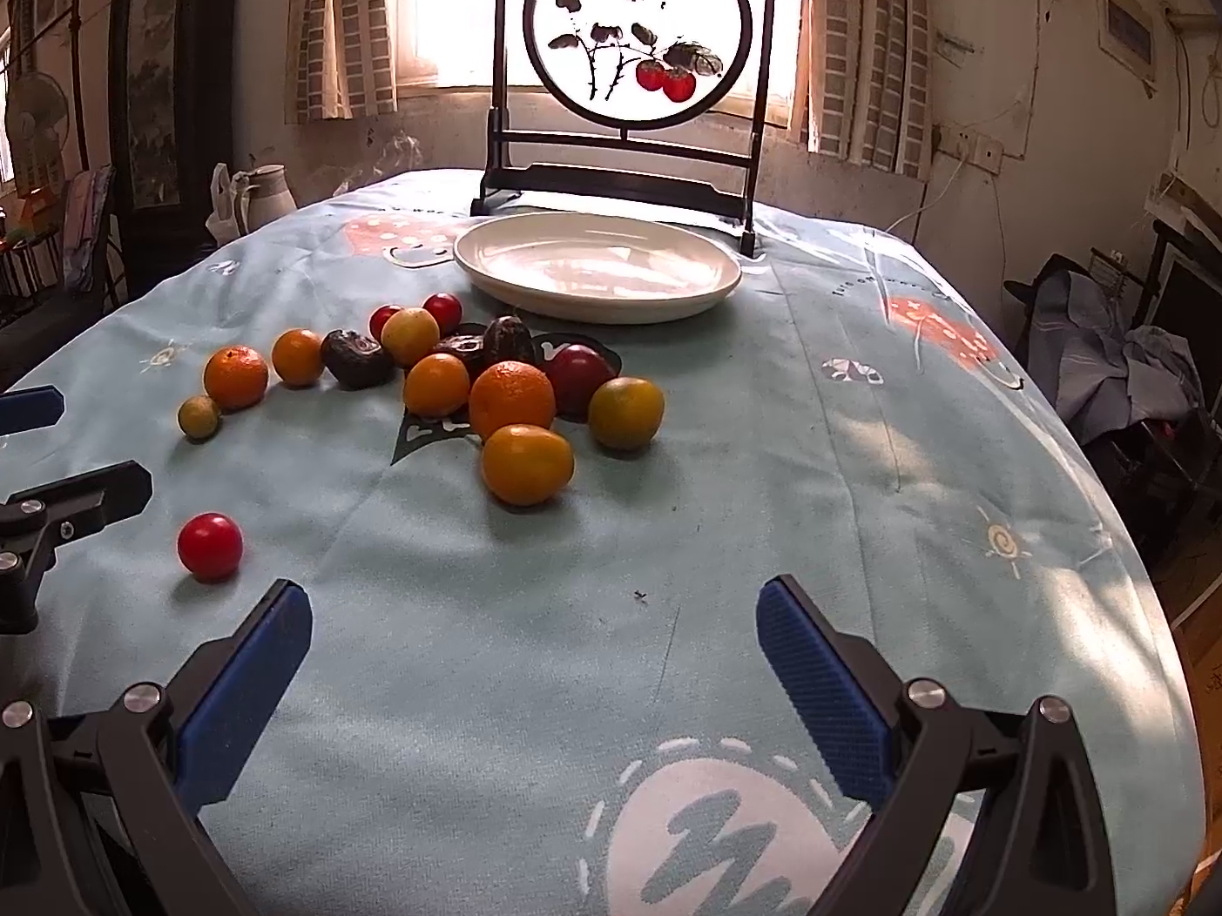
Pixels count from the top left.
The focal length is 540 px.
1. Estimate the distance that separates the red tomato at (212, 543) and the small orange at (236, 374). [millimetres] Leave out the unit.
140
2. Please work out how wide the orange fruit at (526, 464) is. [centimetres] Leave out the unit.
4.2
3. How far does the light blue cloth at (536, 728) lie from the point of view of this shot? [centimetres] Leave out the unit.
15.8
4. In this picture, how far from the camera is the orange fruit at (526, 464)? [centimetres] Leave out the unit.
23.7
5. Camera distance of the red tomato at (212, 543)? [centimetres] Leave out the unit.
19.5
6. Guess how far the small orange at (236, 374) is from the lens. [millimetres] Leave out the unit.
297
